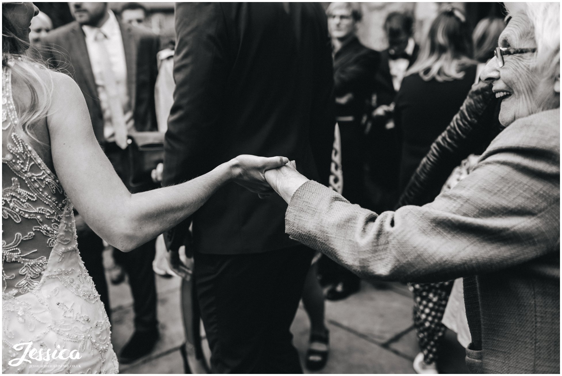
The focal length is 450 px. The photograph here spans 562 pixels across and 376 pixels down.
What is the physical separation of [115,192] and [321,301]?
1933 millimetres

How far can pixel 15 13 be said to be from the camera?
1152mm

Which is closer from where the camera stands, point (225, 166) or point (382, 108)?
point (225, 166)

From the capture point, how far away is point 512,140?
1.02m

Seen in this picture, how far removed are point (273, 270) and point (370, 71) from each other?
2333mm

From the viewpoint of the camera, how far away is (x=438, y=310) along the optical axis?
2.65 meters

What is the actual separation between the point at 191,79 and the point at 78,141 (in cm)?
58

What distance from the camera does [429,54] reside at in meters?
3.03

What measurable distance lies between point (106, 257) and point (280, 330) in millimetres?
3666

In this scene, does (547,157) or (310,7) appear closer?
(547,157)

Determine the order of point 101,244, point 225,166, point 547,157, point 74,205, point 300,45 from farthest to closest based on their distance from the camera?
1. point 101,244
2. point 300,45
3. point 225,166
4. point 74,205
5. point 547,157

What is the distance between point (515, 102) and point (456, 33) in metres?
2.03

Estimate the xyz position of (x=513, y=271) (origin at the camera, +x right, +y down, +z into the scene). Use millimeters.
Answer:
(567, 203, 1104)

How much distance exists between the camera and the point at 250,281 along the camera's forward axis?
1.85m

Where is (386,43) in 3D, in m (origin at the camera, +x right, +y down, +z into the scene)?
(1.29, -1.76, 5.52)

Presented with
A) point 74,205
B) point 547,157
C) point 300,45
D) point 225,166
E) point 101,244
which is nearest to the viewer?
point 547,157

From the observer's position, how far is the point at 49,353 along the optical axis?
121cm

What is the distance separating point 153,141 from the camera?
7.72 feet

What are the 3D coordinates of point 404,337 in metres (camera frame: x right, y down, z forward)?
(0.87, 1.05, 3.19)

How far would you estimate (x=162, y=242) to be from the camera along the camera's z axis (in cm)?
254

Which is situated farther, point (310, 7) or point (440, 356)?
point (440, 356)

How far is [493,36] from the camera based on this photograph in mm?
3604

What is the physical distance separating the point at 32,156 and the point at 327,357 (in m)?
2.34
